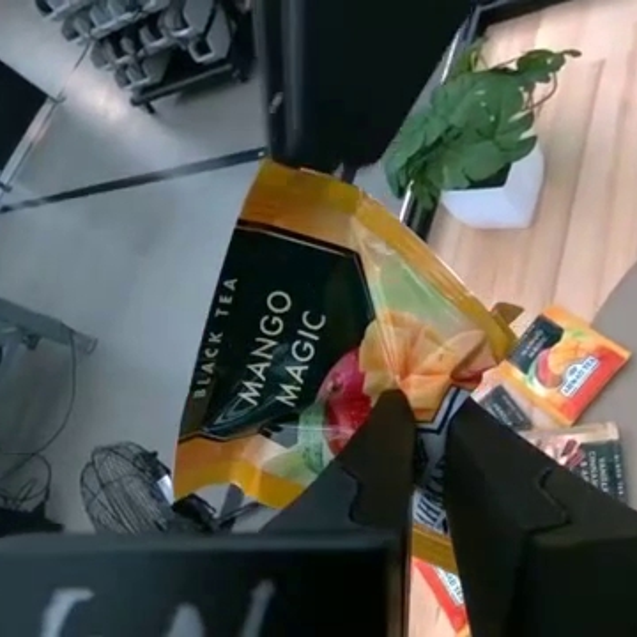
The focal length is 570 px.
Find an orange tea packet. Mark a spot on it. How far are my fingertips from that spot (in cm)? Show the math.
Where the fingertips would meet: pixel (429, 423), depth ≈ 11.0 cm
Orange tea packet: pixel (567, 360), depth ≈ 40.3 cm
Forward = object depth − fingertip depth = 40.3 − 11.0 = 29.3 cm
Right of the fingertips ≈ 12.4 cm
Down from the fingertips ≈ 0.7 cm
Total distance = √(forward² + right² + down²) = √(29.3² + 12.4² + 0.7²) = 31.8 cm
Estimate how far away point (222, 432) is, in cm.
10.9
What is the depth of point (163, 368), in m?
2.167
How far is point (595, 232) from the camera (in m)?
0.439
